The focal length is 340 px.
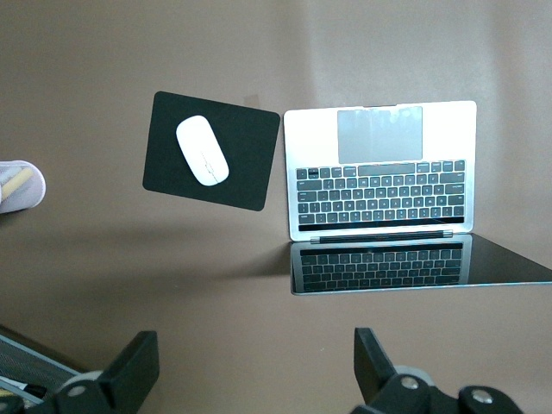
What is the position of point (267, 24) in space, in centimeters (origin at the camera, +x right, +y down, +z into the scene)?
(-1.7, -28.9, 51.6)

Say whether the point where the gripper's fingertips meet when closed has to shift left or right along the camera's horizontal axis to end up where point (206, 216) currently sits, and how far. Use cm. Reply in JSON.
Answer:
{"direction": "left", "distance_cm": 11.1}

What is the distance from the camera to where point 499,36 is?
0.509 m

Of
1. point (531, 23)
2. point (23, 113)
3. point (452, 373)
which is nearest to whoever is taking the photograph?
point (531, 23)

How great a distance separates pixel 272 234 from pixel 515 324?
44.8 centimetres

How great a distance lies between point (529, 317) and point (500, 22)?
19.07 inches

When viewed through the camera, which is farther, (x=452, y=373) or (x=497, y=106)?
(x=452, y=373)

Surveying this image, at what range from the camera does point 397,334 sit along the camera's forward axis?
58.1cm

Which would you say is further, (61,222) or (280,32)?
(61,222)

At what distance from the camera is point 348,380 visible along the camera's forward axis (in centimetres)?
59.5

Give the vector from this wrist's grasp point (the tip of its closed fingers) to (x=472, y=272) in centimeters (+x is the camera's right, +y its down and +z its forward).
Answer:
(23.5, 1.0, 22.1)

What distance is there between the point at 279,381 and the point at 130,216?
393mm

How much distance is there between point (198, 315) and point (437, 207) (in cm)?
44.4

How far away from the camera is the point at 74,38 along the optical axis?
526 mm

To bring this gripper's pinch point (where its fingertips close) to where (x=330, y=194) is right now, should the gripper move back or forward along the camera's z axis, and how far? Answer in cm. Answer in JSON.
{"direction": "forward", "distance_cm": 37.9}

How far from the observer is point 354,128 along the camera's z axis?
0.529 m

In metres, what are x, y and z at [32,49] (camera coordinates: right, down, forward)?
(-0.394, -0.258, 0.530)

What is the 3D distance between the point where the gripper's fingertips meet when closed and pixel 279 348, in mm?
463

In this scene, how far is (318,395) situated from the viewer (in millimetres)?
601

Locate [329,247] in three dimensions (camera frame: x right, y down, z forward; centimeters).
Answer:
(7.8, 5.7, 51.6)

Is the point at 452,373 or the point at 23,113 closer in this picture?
the point at 23,113

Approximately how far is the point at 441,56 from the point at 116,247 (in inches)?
24.22

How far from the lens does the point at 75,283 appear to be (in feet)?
1.915

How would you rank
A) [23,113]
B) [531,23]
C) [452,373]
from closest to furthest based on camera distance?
1. [531,23]
2. [23,113]
3. [452,373]

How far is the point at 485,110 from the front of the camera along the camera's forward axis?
0.525 meters

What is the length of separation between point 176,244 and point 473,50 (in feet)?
1.863

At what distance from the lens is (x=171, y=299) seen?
1.913ft
